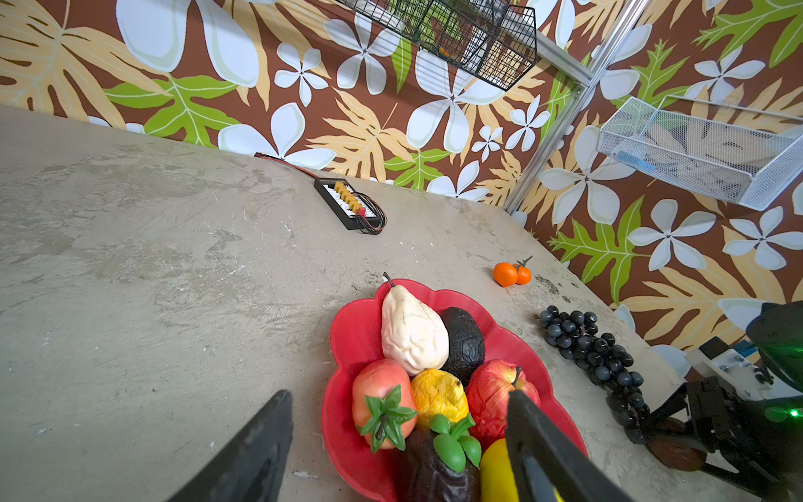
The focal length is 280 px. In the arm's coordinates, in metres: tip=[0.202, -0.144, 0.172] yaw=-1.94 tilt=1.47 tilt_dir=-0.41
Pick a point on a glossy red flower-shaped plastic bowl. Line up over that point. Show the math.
Glossy red flower-shaped plastic bowl: pixel (354, 335)
Where the gripper would land: below the image
Error right in the image ≈ 0.007 m
Error up in the image ≈ 0.141 m
Image right, in the arm's axes = (cos(yaw), sin(yaw)) = (cos(-1.94), sin(-1.94)) = (-0.361, -0.933)
Image up, in the arm's axes = (-sin(yaw), cos(yaw)) = (0.933, -0.361)
Move = error right × image right + error up × image up = 0.007 × (-0.361, -0.933) + 0.141 × (0.933, -0.361) = (0.129, -0.057) m
New position = tip + move = (0.202, -0.144) + (0.129, -0.057) = (0.331, -0.201) m
Distance to move = √(0.129² + (-0.057)²) = 0.141 m
Already lined up (within 0.02 m)? 0.141 ≥ 0.02, so no
